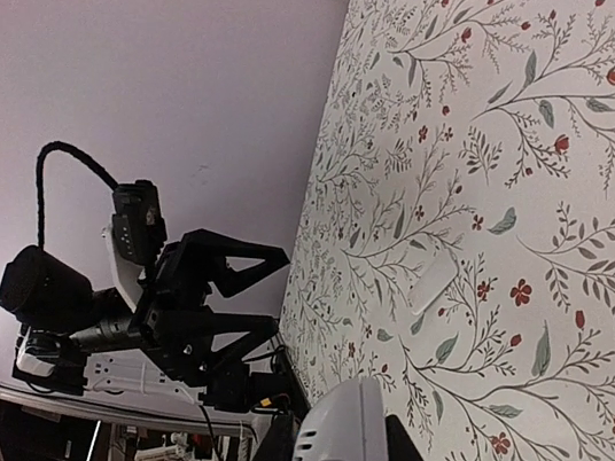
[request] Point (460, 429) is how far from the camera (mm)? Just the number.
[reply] 236
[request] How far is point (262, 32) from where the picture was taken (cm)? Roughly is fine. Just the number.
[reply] 72
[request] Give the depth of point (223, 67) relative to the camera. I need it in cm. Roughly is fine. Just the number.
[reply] 71
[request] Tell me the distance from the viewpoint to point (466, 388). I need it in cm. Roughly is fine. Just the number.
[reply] 24
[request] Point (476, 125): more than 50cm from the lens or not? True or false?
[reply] False.
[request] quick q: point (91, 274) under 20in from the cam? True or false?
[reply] False.
